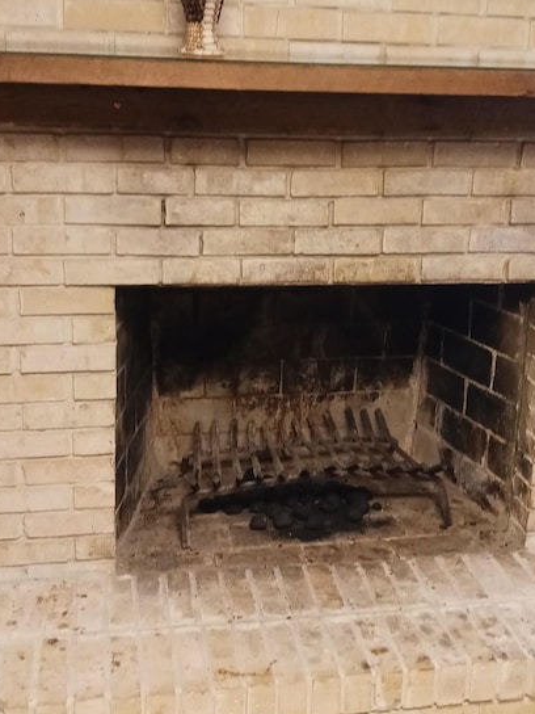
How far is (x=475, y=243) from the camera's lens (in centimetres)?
186

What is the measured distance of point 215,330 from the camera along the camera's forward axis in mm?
2325

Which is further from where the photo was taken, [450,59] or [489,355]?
[489,355]

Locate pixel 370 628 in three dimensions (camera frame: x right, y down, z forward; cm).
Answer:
(22, 57, 180)

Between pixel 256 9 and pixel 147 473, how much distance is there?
1.28 meters

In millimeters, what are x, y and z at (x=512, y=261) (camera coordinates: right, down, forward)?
(565, -220, 1881)

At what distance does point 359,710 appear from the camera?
1709 mm

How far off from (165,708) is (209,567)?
397 millimetres

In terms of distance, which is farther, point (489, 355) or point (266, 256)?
point (489, 355)

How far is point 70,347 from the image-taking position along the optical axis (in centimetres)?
180

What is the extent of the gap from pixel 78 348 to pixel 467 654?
1.04m

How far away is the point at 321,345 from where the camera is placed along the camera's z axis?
2.39 meters

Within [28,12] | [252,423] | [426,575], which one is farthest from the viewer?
[252,423]

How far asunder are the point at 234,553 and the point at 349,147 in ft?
3.30

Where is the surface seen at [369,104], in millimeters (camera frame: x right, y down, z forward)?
(216, -536, 1715)

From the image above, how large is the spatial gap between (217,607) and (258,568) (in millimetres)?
173

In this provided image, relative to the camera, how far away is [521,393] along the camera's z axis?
6.82 feet

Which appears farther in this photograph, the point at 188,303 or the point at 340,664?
the point at 188,303

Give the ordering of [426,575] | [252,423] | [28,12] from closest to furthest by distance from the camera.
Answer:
[28,12] → [426,575] → [252,423]

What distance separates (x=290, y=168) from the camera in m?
1.74

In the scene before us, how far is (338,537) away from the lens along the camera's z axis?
6.99 ft

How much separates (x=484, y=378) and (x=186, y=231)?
0.95 m

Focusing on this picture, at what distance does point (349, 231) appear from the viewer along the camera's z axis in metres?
1.80
